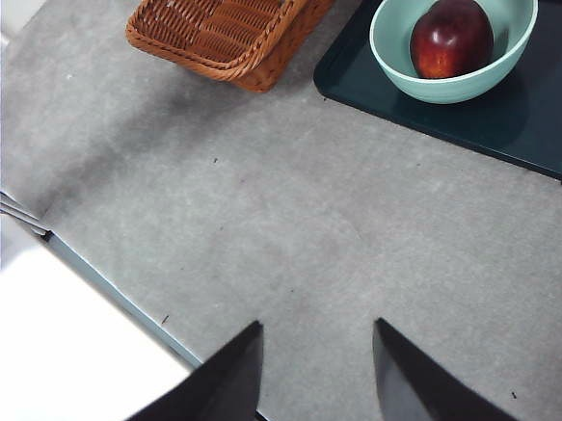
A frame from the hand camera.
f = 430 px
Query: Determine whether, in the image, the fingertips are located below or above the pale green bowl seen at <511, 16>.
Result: The fingertips appear below the pale green bowl seen at <511, 16> in the image.
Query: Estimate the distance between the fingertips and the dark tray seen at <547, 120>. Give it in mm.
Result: The gap is 287 millimeters.
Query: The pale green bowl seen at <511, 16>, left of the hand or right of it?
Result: The pale green bowl seen at <511, 16>? right.
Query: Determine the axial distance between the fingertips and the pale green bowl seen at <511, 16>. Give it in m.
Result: 0.264 meters ahead.
